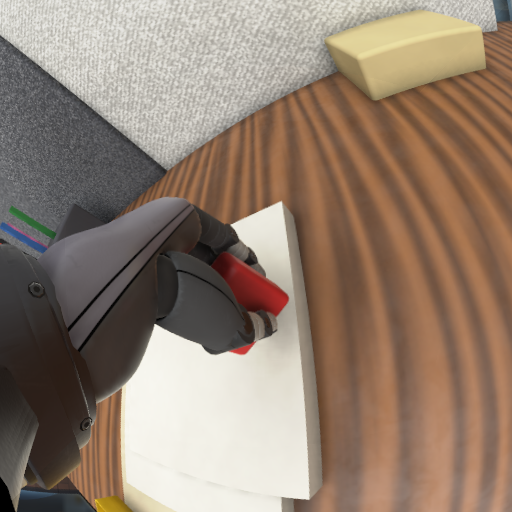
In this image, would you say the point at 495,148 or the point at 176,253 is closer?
the point at 176,253

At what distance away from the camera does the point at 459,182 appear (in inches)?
7.69

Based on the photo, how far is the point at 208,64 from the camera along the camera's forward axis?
418mm

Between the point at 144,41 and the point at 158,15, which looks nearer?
the point at 158,15

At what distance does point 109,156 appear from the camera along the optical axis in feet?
1.89

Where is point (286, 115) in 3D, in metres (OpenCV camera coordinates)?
(0.063, -0.291, 0.444)

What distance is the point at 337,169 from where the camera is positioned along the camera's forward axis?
0.30 metres

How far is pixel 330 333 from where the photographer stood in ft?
0.72

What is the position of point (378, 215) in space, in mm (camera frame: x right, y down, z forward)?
(135, -45, 242)

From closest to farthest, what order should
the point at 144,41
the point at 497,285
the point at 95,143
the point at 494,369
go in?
the point at 494,369 < the point at 497,285 < the point at 144,41 < the point at 95,143

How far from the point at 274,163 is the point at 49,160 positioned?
721 millimetres

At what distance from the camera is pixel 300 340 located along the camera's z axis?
202mm

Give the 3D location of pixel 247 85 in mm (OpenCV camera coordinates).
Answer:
(-20, -398, 471)

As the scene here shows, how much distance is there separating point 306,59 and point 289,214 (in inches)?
16.22

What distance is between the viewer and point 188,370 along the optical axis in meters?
0.25

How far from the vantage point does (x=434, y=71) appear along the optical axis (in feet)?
0.82

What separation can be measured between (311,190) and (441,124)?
0.22 meters

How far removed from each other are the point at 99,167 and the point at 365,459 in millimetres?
858

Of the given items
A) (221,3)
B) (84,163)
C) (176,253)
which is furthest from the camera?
(84,163)

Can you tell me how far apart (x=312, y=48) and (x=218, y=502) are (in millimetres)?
767

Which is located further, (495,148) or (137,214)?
(495,148)

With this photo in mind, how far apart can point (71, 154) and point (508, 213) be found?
37.01 inches

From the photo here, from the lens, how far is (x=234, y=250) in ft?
0.54
